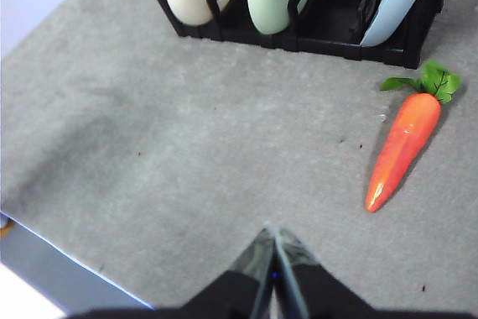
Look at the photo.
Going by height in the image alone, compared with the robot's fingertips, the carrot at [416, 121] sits higher.
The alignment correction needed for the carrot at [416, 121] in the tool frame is 0.15 meters to the right and 0.03 meters down.
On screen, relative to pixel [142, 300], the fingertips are higher.
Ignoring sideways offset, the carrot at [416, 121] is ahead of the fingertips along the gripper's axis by 0.26 meters.
